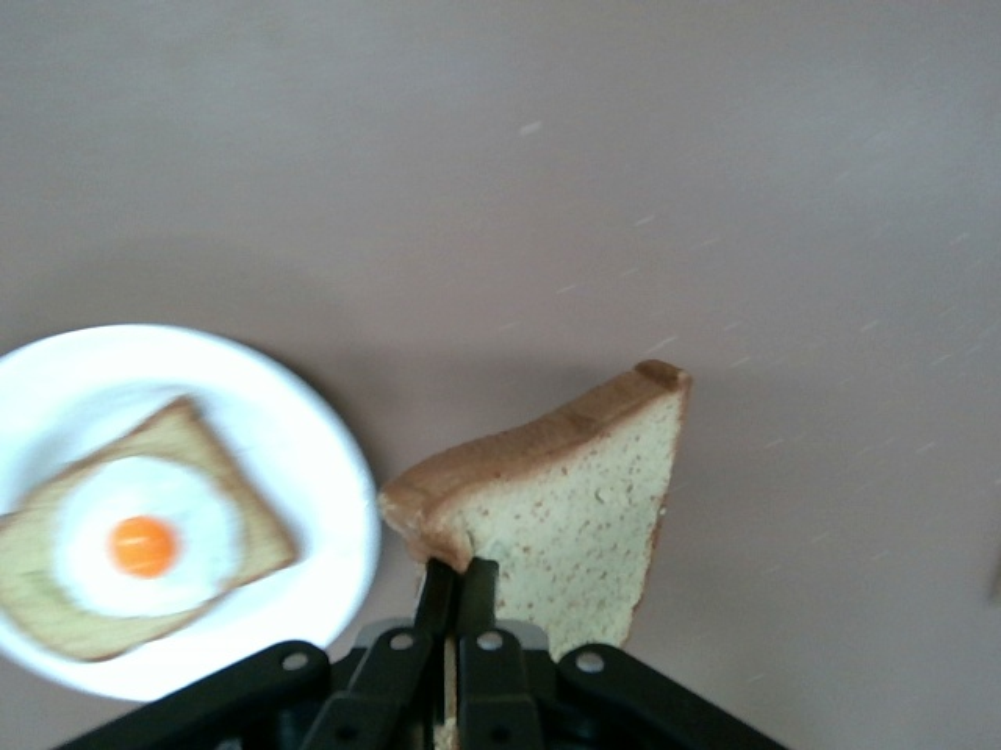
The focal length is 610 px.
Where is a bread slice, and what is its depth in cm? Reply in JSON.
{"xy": [557, 499], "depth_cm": 17.2}
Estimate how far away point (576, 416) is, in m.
0.192
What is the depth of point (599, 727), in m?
0.103
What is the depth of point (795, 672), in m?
0.445
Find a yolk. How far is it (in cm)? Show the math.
Pixel: (144, 542)
Endpoints: (143, 516), (143, 577)
Apparent size = 577 − 516 = 61 px
Physical size ≈ 3.0 cm
Distance from the camera = focal length × physical size / apparent size = 610 × 3.0 / 61 = 30.0 cm
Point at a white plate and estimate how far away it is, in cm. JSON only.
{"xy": [74, 389], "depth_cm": 30.6}
